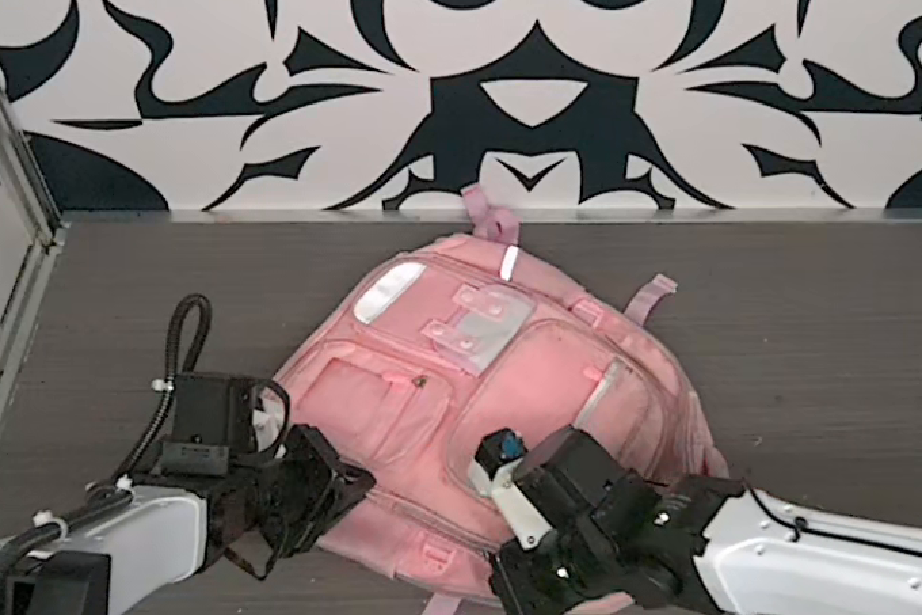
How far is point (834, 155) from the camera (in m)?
1.234
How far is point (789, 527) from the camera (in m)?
0.593
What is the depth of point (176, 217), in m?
1.286
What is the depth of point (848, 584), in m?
0.551
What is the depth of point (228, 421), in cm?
77.9
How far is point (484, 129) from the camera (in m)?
1.182
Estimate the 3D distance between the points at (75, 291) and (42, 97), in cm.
22.3
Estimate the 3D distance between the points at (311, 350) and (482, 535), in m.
0.277
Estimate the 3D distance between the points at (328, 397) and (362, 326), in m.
0.090
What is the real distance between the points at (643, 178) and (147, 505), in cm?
79.9
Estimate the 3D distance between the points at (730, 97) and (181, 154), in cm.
63.9
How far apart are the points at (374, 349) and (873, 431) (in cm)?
52.0
